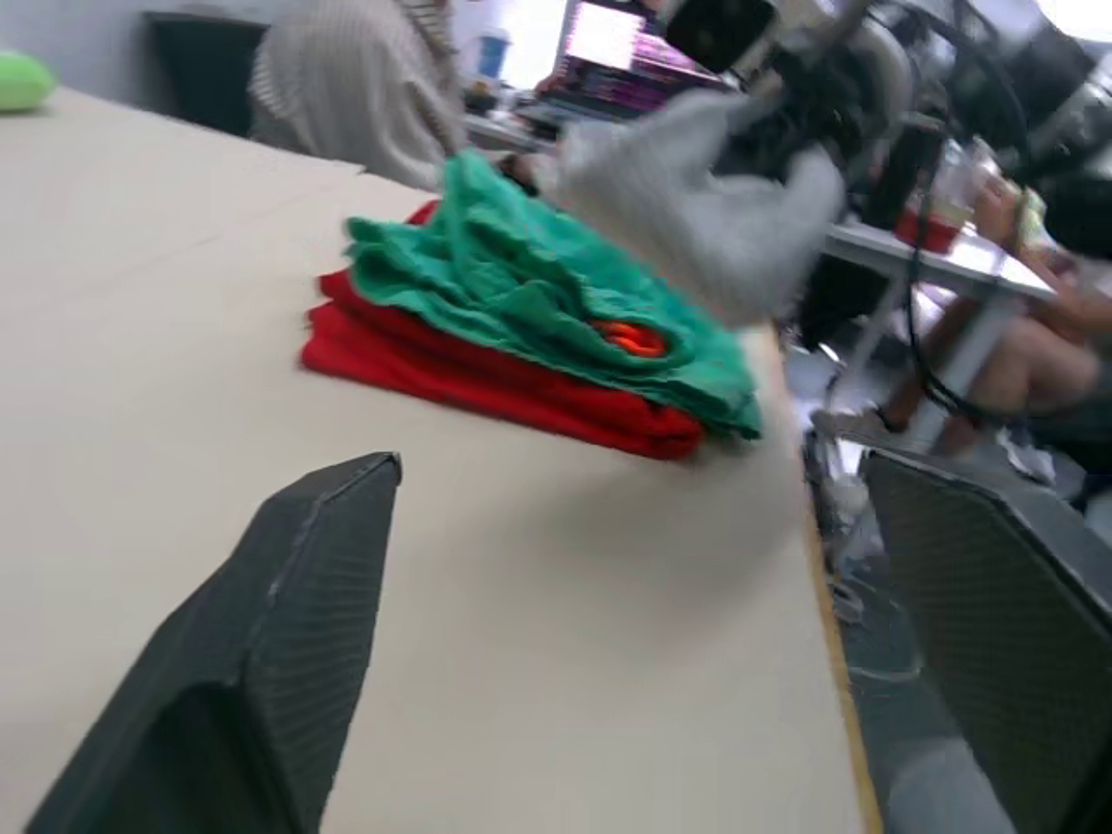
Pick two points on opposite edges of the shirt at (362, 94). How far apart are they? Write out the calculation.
Real size ≈ 29.2 cm
Endpoints: (251, 94), (459, 94)
Apparent size = 459 - 251 = 208 px
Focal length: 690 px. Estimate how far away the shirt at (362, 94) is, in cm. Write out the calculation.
Depth = focal length * real size / apparent size = 690 * 29.2 / 208 = 96.9 cm
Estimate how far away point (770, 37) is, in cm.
27.6
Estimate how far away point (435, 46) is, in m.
0.98
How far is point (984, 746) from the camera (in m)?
0.07
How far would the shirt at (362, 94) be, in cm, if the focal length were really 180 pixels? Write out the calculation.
Depth = focal length * real size / apparent size = 180 * 29.2 / 208 = 25.3 cm
